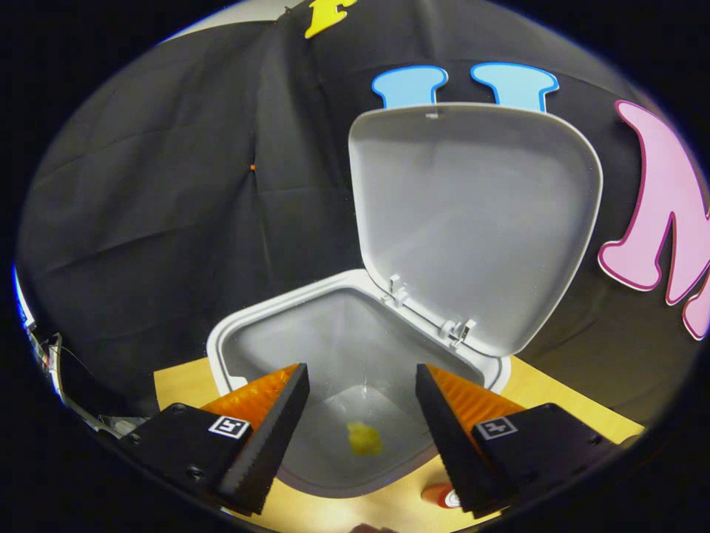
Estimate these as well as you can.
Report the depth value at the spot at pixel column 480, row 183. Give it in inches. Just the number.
4.8
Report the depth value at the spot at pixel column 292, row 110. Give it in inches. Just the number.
20.3
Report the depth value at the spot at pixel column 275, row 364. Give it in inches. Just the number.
10.2
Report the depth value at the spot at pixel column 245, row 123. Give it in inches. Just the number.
20.2
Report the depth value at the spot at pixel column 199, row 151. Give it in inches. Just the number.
20.3
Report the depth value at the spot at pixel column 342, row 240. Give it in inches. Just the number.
26.8
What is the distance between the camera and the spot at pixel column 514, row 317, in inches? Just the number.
5.3
